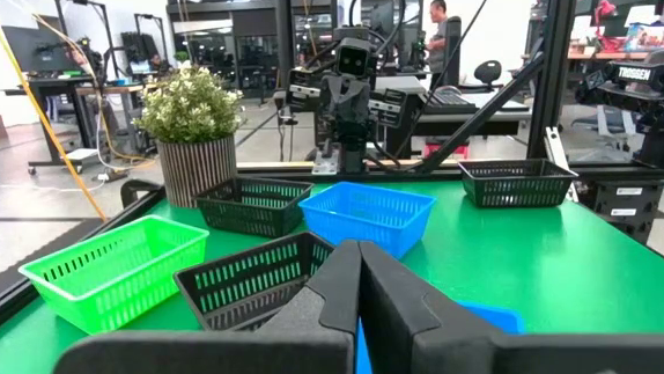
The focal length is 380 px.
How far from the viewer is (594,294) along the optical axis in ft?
1.269

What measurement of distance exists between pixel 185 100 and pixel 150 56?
412.5 cm

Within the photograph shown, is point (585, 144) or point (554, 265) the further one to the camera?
point (585, 144)

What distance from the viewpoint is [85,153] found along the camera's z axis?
3462 millimetres

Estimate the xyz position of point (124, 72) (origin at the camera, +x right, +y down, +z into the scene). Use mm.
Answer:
(-2116, -1165, 3753)

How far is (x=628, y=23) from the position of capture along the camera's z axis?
351.0cm

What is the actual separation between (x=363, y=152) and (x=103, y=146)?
366.9cm

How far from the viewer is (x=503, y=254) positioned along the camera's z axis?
0.467 metres

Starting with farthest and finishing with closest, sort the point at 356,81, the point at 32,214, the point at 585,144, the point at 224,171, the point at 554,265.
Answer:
the point at 585,144, the point at 32,214, the point at 224,171, the point at 356,81, the point at 554,265

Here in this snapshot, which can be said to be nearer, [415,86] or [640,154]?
[640,154]

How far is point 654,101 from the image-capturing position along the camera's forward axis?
2.406 ft

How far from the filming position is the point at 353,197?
56.5 centimetres

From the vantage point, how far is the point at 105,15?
366.7 cm

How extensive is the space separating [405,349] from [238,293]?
0.335 metres

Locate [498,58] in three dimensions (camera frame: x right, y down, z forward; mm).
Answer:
(1651, -1279, 3795)

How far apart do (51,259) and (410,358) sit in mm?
439

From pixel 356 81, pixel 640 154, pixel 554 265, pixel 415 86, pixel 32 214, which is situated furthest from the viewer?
pixel 32 214

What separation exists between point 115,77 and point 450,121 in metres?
3.790

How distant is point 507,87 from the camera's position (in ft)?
2.453

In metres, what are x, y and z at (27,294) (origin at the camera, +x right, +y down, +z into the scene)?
(-0.347, 0.122, 0.408)

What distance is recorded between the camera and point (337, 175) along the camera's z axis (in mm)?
755

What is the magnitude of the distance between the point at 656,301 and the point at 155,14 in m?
5.049
